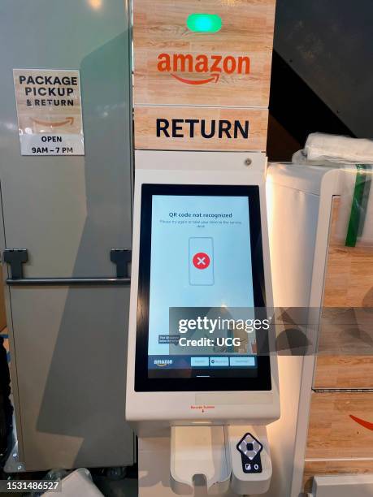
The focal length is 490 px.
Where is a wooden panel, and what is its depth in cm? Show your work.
Position in the image: (198, 139)
Edges: (135, 127), (265, 129)
Apparent size = √((265 − 135)² + (129 − 127)²) = 130 px
True size ≈ 33.8 cm
Depth = focal length × true size ÷ apparent size = 490 × 33.8 ÷ 130 = 127.4 cm
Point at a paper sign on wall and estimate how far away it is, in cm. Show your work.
Position in the image: (49, 111)
Edges: (40, 69), (58, 154)
Apparent size = √((58 − 40)² + (154 − 69)²) = 87 px
True size ≈ 29.5 cm
Depth = focal length × true size ÷ apparent size = 490 × 29.5 ÷ 87 = 166.1 cm
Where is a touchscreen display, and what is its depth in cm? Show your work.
Position in the image: (201, 283)
Edges: (199, 380), (201, 187)
Apparent size = √((201 − 199)² + (380 − 187)²) = 193 px
True size ≈ 47.2 cm
Depth = focal length × true size ÷ apparent size = 490 × 47.2 ÷ 193 = 119.8 cm
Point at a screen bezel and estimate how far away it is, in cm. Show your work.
Position in the image: (145, 284)
Edges: (193, 390), (199, 185)
Apparent size = √((199 − 193)² + (390 − 185)²) = 205 px
True size ≈ 49.3 cm
Depth = focal length × true size ÷ apparent size = 490 × 49.3 ÷ 205 = 117.8 cm
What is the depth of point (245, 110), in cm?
127.7
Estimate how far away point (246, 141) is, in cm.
129.9
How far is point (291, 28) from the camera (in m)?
1.839
